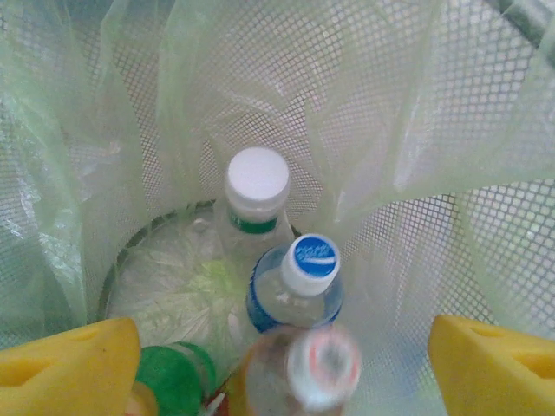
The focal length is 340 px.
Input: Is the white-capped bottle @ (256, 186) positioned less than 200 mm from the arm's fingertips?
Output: Yes
